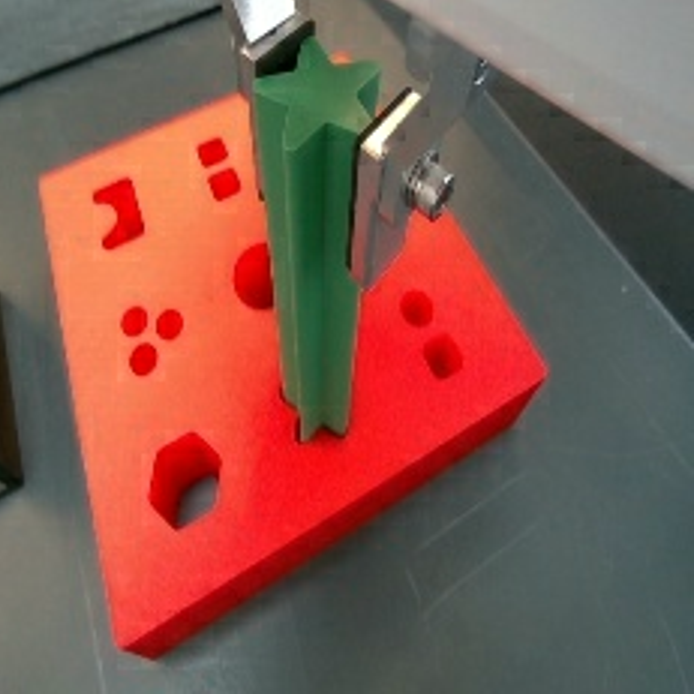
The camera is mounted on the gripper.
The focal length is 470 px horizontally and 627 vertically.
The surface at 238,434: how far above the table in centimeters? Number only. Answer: 4.9
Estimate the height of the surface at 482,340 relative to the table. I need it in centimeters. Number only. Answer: 4.9
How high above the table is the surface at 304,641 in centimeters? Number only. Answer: 0.0
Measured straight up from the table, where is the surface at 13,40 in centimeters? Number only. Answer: 2.1
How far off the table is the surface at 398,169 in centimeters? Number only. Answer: 19.0
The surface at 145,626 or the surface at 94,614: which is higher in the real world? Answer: surface at 145,626
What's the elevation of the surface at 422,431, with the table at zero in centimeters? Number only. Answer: 4.8
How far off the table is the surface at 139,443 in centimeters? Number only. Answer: 4.9
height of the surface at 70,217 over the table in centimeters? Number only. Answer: 4.8
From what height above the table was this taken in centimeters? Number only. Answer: 26.9
